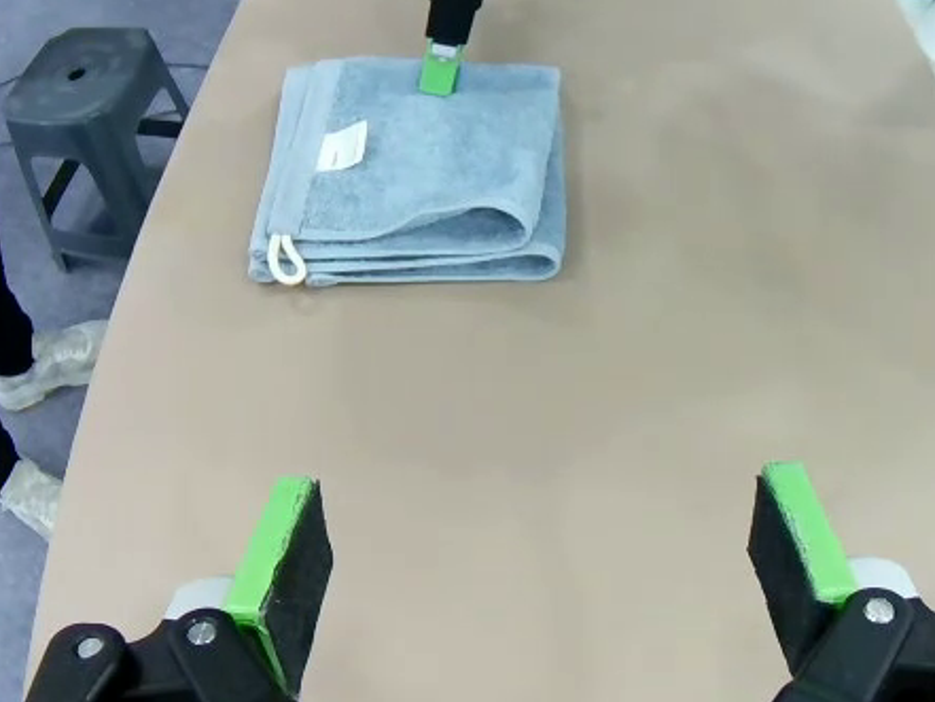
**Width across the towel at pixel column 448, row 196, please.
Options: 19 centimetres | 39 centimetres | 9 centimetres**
19 centimetres

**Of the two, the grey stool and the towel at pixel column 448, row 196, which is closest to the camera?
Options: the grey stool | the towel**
the towel

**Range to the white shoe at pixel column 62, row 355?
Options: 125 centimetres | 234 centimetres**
125 centimetres

